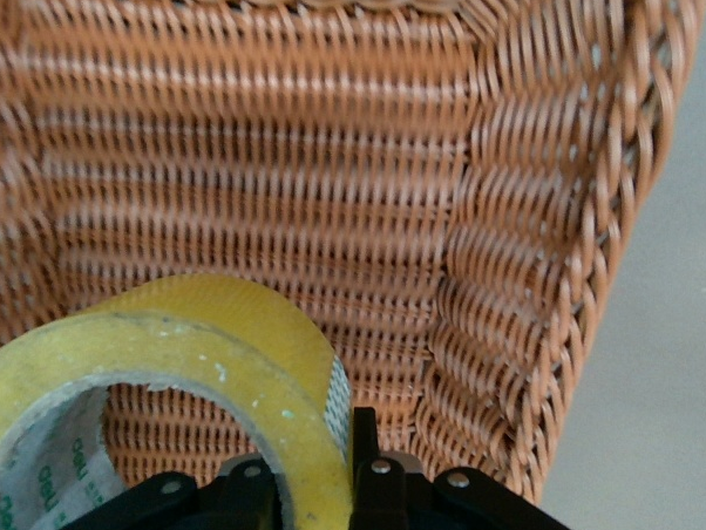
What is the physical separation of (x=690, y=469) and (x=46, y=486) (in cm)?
27.7

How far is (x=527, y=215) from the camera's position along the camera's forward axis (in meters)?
0.147

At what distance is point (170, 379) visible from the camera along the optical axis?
0.102 m

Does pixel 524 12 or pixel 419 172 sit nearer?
pixel 524 12

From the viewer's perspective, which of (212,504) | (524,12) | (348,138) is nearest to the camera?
(212,504)

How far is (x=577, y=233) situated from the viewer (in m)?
0.128

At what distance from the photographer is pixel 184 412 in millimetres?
227

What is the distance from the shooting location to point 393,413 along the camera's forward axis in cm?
21.8

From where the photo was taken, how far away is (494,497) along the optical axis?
4.01 inches

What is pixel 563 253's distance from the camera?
13.3cm

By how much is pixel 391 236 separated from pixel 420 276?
0.071ft

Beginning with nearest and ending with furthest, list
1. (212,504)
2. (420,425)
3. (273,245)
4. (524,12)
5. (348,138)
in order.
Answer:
(212,504)
(524,12)
(348,138)
(273,245)
(420,425)

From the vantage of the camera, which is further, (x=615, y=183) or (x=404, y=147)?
(x=404, y=147)

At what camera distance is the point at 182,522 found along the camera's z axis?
10.5cm

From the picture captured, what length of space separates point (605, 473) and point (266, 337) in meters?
0.209

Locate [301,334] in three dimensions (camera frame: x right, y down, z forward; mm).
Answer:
(-15, 21, 136)

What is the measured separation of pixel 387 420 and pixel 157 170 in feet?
0.504

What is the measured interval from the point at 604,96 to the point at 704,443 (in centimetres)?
19.6

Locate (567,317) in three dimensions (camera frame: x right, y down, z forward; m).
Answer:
(0.063, 0.015, 0.133)

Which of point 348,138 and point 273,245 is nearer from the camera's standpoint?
point 348,138

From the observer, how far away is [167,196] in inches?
7.37

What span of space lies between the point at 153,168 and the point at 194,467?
0.510 ft

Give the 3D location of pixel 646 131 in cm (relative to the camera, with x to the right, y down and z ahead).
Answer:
(7.3, -3.3, 11.2)
